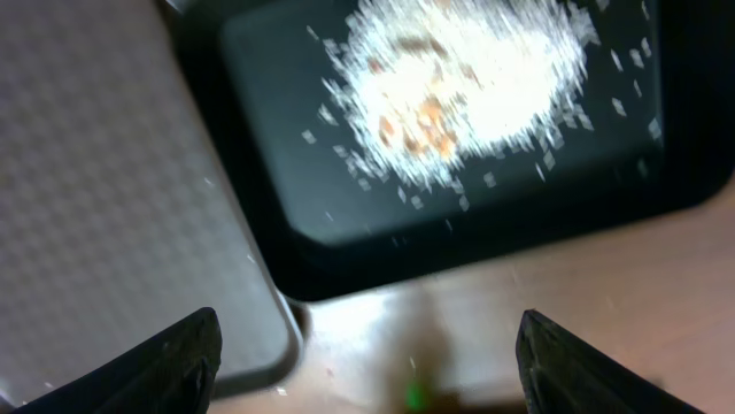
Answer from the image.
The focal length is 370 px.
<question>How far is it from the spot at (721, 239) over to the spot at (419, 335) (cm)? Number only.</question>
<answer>22.5</answer>
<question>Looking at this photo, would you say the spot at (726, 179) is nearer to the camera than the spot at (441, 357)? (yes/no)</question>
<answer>Yes</answer>
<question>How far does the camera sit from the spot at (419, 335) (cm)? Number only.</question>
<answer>29.6</answer>
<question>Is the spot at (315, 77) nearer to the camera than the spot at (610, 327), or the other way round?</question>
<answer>spot at (315, 77)</answer>
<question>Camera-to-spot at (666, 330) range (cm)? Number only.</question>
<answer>28.8</answer>
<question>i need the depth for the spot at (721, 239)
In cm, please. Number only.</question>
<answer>26.1</answer>
